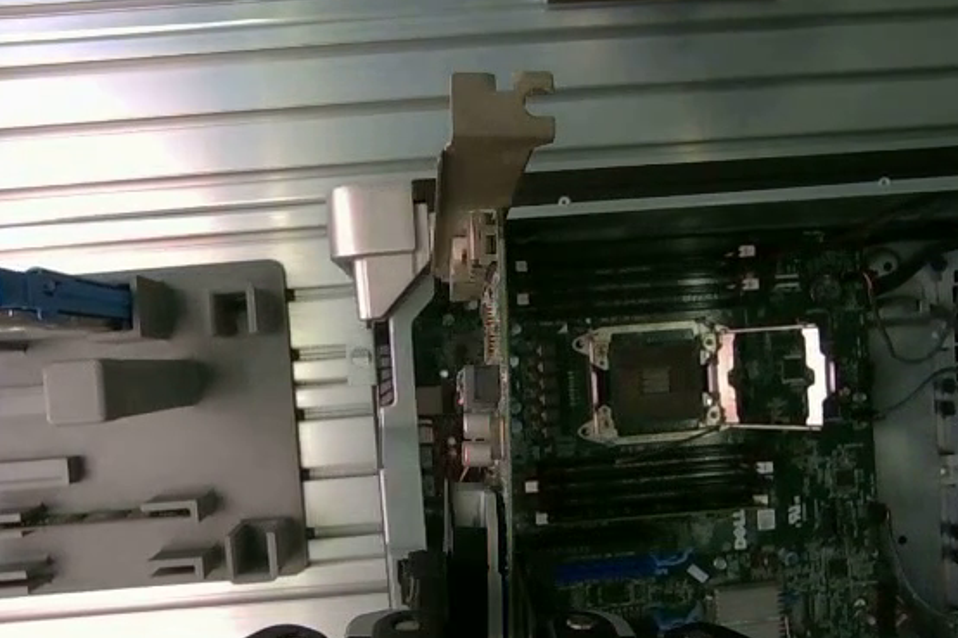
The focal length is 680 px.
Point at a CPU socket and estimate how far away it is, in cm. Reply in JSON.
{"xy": [661, 376], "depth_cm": 43.5}
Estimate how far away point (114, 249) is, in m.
0.448
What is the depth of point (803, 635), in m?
0.442
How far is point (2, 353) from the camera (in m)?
0.433
